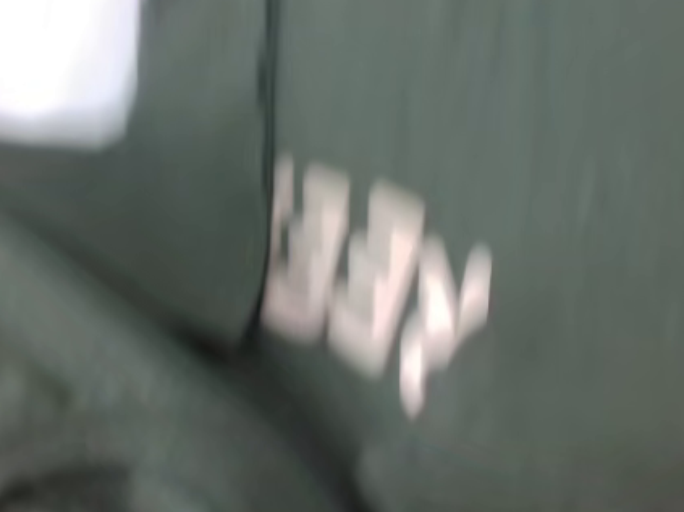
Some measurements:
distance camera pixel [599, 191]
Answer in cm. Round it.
about 32 cm
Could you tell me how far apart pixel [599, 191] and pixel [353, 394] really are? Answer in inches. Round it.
about 5 in
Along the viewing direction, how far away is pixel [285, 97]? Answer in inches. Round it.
about 18 in
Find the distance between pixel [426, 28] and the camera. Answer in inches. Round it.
about 15 in
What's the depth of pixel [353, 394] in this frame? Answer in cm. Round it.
about 39 cm
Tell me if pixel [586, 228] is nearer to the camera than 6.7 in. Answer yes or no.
no
